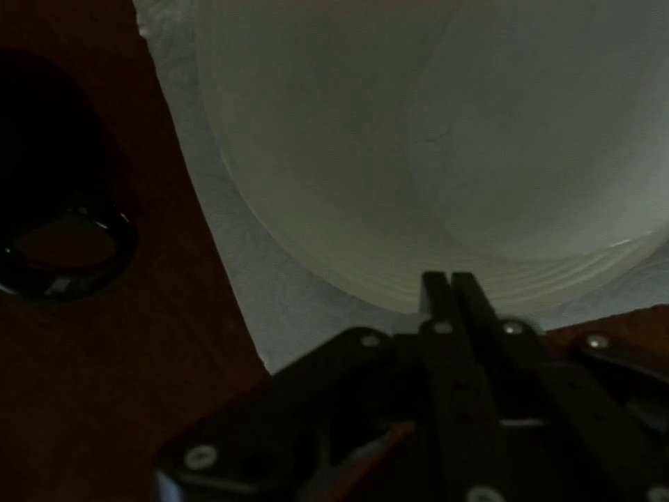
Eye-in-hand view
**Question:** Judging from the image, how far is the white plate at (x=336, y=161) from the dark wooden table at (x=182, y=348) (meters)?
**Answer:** 0.138 m

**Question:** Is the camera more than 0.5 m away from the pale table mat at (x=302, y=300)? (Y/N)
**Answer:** N

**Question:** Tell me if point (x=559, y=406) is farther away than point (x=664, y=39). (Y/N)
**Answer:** N

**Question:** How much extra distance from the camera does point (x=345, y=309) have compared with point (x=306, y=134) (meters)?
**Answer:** 0.040 m

